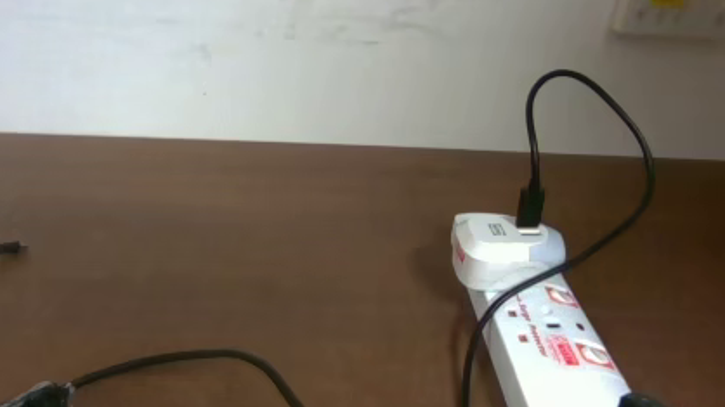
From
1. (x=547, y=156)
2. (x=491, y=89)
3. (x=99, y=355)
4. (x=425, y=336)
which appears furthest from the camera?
(x=547, y=156)

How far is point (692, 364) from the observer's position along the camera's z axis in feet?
1.192

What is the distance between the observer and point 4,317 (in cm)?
34.5

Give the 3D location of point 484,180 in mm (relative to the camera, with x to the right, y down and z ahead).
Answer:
(124, -23, 576)

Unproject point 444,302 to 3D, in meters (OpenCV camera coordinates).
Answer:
(0.058, 0.069, 0.396)

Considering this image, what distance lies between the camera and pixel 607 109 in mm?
634

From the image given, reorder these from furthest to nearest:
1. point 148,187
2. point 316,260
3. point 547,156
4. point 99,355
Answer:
point 547,156 → point 148,187 → point 316,260 → point 99,355

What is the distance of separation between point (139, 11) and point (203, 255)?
0.892 ft

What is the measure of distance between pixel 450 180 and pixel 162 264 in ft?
0.960

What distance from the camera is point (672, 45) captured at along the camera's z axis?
0.601 m

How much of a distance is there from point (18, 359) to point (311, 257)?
203 millimetres

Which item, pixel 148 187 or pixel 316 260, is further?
pixel 148 187

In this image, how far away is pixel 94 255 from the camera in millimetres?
409

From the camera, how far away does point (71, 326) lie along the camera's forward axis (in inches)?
13.52

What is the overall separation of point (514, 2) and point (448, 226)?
245 mm

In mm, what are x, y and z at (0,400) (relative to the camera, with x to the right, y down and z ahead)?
(-192, 105, 290)

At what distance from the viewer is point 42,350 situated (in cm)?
32.4

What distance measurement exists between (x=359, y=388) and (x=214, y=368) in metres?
0.085

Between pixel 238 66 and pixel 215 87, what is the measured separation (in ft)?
0.108

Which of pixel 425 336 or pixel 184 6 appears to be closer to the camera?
pixel 425 336

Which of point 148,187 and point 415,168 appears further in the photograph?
point 415,168

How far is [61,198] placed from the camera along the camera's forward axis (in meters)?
0.478

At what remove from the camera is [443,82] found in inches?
23.57
